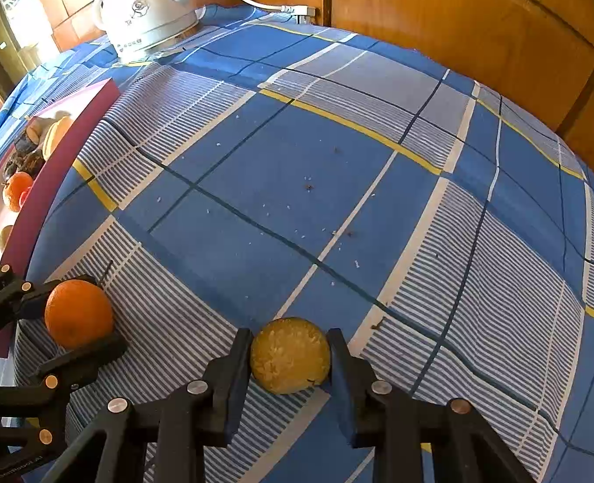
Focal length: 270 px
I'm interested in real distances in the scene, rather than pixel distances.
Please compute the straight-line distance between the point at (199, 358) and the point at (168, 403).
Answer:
57 mm
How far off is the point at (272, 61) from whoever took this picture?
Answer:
243 mm
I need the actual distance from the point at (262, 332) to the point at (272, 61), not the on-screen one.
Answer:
270 mm
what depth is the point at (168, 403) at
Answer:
62 mm
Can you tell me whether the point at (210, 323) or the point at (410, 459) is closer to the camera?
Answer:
the point at (410, 459)
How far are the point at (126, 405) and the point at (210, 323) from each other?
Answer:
69 mm
